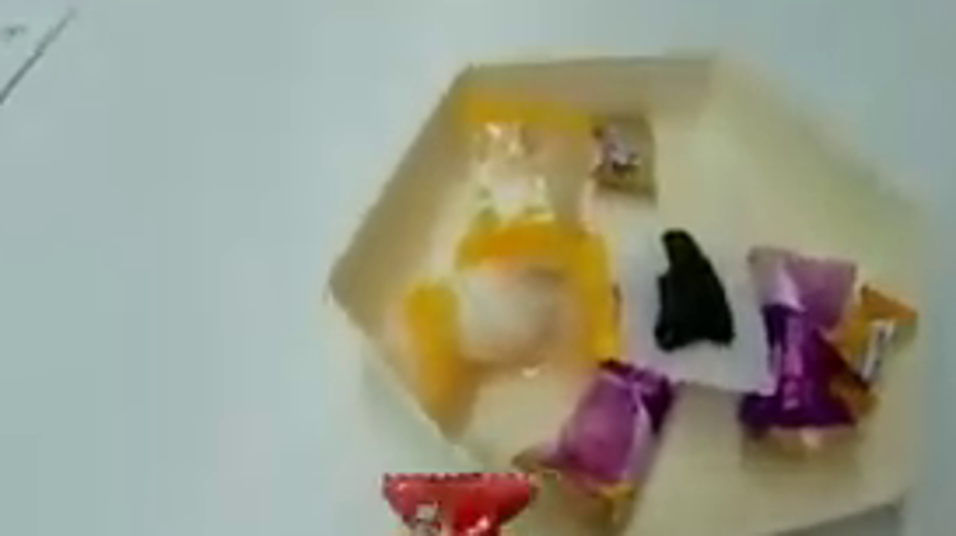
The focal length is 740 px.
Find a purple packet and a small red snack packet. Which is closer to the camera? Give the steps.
Purple packet: pixel (604, 450), depth ≈ 21.5 cm
Small red snack packet: pixel (453, 513), depth ≈ 14.0 cm
Depths: 14.0 < 21.5
Closer: small red snack packet
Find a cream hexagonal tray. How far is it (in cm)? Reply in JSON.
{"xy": [758, 173], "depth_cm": 29.3}
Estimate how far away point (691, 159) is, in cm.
30.0
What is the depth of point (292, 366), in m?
0.257
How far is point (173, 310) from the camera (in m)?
0.272
